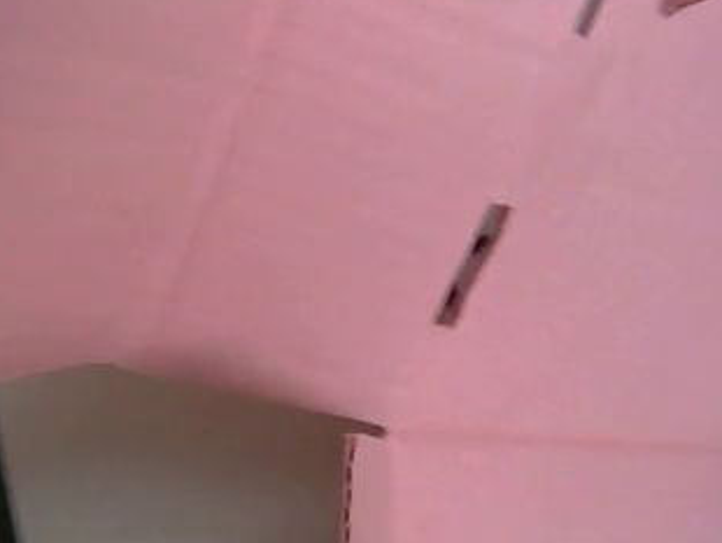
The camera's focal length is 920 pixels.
From the viewpoint of this photo, the spot at pixel (168, 509) is 14.8 cm away.
From the viewpoint of this photo, the spot at pixel (145, 474) is 14.7 cm away.
From the viewpoint of this photo, the spot at pixel (187, 439) is 15.3 cm away.
From the viewpoint of this photo, the spot at pixel (98, 369) is 14.8 cm away.
From the viewpoint of this photo, the spot at pixel (1, 530) is 13.2 cm away.
